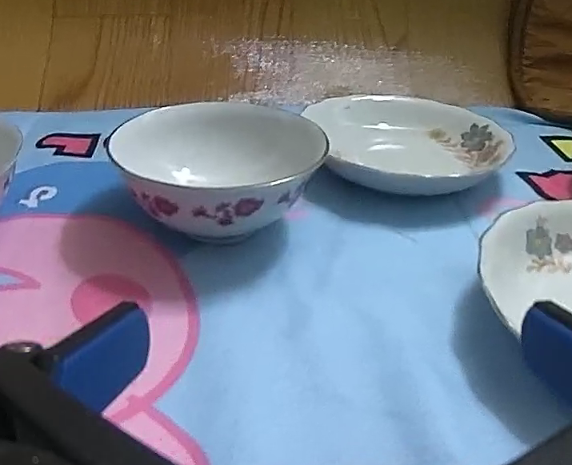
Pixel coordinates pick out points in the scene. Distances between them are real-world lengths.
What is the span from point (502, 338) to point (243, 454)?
103mm

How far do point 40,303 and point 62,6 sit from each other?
0.272 m

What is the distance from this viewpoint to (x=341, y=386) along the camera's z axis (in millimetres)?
186

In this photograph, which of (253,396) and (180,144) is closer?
(253,396)

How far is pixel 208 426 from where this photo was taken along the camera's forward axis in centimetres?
17.1

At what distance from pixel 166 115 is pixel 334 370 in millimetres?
145

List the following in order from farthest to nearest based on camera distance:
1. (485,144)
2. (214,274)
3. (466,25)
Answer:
1. (466,25)
2. (485,144)
3. (214,274)

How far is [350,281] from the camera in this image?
0.232 m

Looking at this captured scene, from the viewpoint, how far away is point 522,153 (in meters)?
0.341

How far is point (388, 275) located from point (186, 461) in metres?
0.113

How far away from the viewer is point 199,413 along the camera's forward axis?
17.5 centimetres

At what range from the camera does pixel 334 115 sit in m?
0.341

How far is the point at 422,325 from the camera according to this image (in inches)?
8.32

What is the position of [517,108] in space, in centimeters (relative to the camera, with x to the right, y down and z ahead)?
(17.8, -9.4, 42.8)

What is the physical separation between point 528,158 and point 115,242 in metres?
0.240

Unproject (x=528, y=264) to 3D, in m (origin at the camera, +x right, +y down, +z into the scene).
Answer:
(0.099, 0.015, 0.231)

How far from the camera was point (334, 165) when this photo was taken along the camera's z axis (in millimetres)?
287

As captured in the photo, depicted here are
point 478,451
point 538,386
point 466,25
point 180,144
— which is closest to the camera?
point 478,451

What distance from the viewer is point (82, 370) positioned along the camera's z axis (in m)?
0.108

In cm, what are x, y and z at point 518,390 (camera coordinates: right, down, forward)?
(7.6, 5.4, 18.4)

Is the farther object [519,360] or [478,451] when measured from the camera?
[519,360]

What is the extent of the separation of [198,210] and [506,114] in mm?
275
